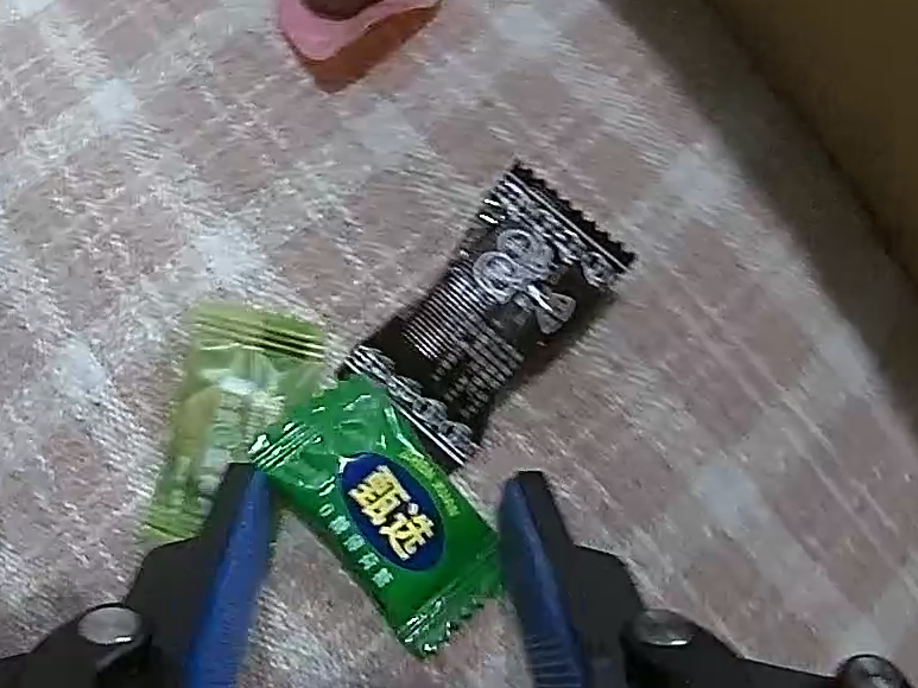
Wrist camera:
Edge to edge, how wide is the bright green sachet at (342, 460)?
2.3 cm.
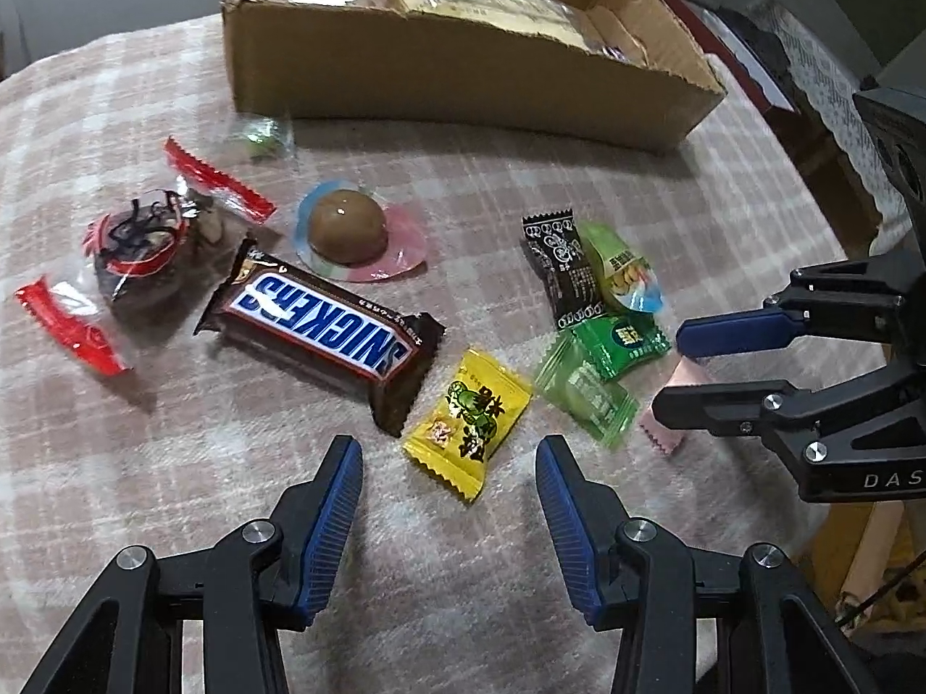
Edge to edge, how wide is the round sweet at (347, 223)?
2.8 cm.
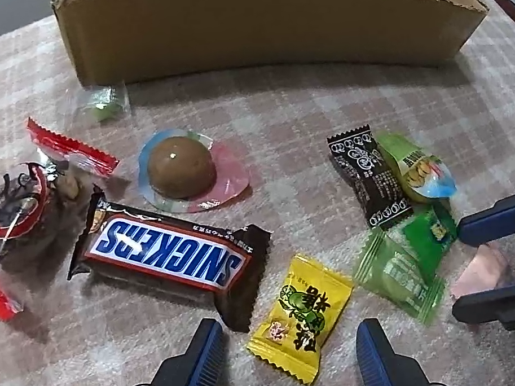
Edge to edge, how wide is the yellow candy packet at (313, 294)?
2.4 cm.
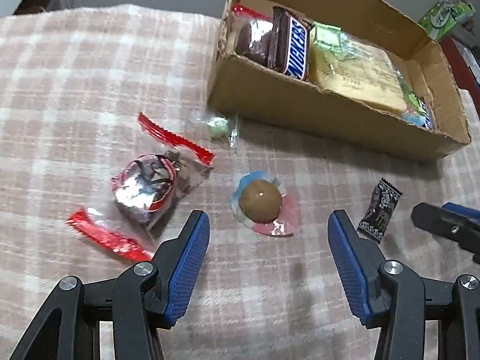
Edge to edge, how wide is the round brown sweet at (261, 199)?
2.9 cm.
